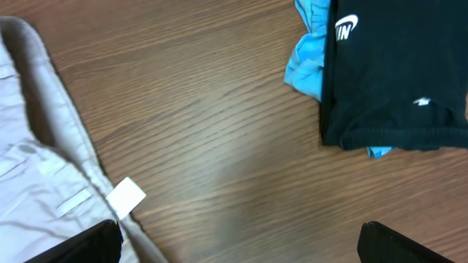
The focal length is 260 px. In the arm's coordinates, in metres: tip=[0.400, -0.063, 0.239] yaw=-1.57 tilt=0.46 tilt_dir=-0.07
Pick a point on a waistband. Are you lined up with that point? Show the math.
Waistband: at (36, 157)
Going straight down, the gripper lands at: (233, 172)
Offset right in the picture ≈ -0.243 m
Offset up in the picture ≈ 0.019 m
Picture right, in the arm's axes = (cos(yaw), sin(yaw)) = (cos(-1.57), sin(-1.57)) = (0.001, -1.000)
Picture up, in the arm's axes = (-sin(yaw), cos(yaw)) = (1.000, 0.001)
Move = offset right · picture right + offset up · picture up = -0.243 · (0.001, -1.000) + 0.019 · (1.000, 0.001) = (0.019, 0.243) m
Target = tip + move = (0.400, -0.063) + (0.019, 0.243) = (0.419, 0.180) m
Length of the move = √(0.019² + 0.243²) = 0.244 m
Lined up (within 0.02 m)? 0.244 ≥ 0.02, so no
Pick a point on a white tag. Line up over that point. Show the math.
White tag: at (128, 198)
Going straight down, the gripper lands at: (233, 172)
Offset right in the picture ≈ -0.140 m
Offset up in the picture ≈ -0.035 m
Picture right, in the arm's axes = (cos(yaw), sin(yaw)) = (cos(-1.57), sin(-1.57)) = (0.001, -1.000)
Picture up, in the arm's axes = (-sin(yaw), cos(yaw)) = (1.000, 0.001)
Move = offset right · picture right + offset up · picture up = -0.140 · (0.001, -1.000) + (-0.035) · (1.000, 0.001) = (-0.035, 0.140) m
Target = tip + move = (0.400, -0.063) + (-0.035, 0.140) = (0.365, 0.077) m
Length of the move = √((-0.035)² + 0.140²) = 0.144 m
Lined up before the move (within 0.02 m)? 0.144 ≥ 0.02, so no
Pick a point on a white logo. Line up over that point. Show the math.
White logo: at (421, 101)
Going straight down, the gripper lands at: (233, 172)
Offset right in the picture ≈ 0.199 m
Offset up in the picture ≈ 0.082 m
Picture right, in the arm's axes = (cos(yaw), sin(yaw)) = (cos(-1.57), sin(-1.57)) = (0.001, -1.000)
Picture up, in the arm's axes = (-sin(yaw), cos(yaw)) = (1.000, 0.001)
Move = offset right · picture right + offset up · picture up = 0.199 · (0.001, -1.000) + 0.082 · (1.000, 0.001) = (0.082, -0.199) m
Target = tip + move = (0.400, -0.063) + (0.082, -0.199) = (0.482, -0.262) m
Length of the move = √(0.082² + (-0.199)²) = 0.215 m
Lined up before the move (within 0.02 m)? 0.215 ≥ 0.02, so no
